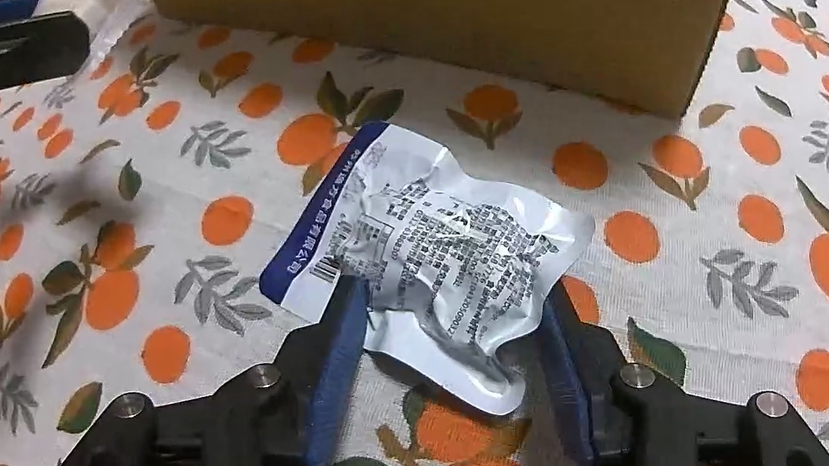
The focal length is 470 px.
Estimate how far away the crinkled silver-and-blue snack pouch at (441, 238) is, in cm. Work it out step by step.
Actual size ≈ 5.4 cm
Edges: (384, 353), (472, 177)
Size in the image = √((472 - 384)² + (353 - 177)²) = 197 px
Distance from the camera = focal length × actual size / size in the image = 470 × 5.4 / 197 = 12.9 cm
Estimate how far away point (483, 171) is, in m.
0.16
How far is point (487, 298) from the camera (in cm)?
11.1
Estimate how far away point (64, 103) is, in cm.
20.7
